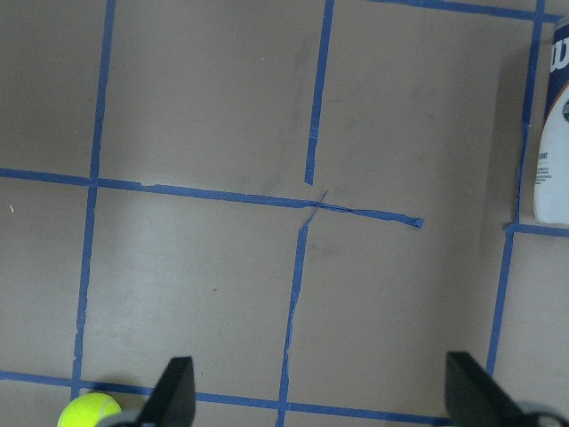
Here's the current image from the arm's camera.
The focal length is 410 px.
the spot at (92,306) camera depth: 18.8 inches
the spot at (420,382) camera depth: 19.1 inches
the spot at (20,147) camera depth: 18.3 inches
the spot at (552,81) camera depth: 17.0 inches
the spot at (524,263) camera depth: 18.8 inches
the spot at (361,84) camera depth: 18.2 inches
